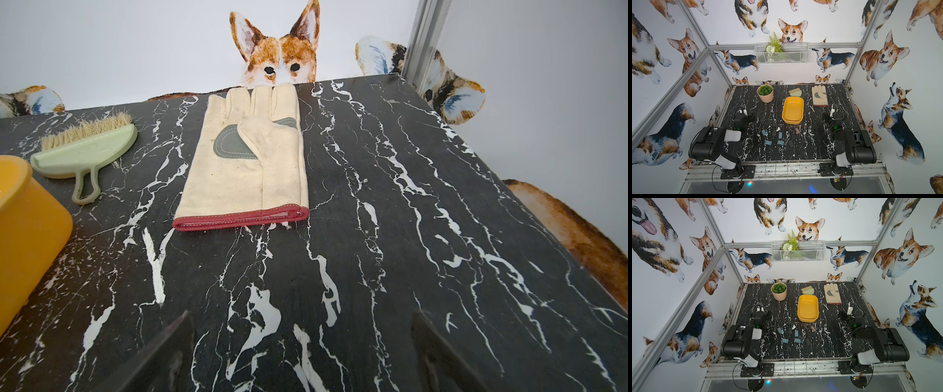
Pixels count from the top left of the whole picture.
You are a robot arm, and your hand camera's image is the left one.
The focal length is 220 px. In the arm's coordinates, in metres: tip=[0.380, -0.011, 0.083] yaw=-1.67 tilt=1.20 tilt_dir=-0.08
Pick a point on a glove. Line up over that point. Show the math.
Glove: pixel (244, 162)
Going straight down, the gripper lands at: (311, 355)
Gap right in the image: about -0.076 m
Gap up in the image: about 0.175 m
Image right, in the arm's axes = (cos(yaw), sin(yaw)) = (cos(-1.67), sin(-1.67)) = (-0.099, -0.995)
Image up, in the arm's axes = (-sin(yaw), cos(yaw)) = (0.995, -0.099)
Move = gap right * image right + gap up * image up = -0.076 * (-0.099, -0.995) + 0.175 * (0.995, -0.099) = (0.182, 0.058) m
Goal = tip + move = (0.380, -0.011) + (0.182, 0.058) = (0.562, 0.047) m
Length of the move = sqrt(0.182^2 + 0.058^2) = 0.191 m
Lined up before the move (within 0.02 m)? 0.191 >= 0.02, so no
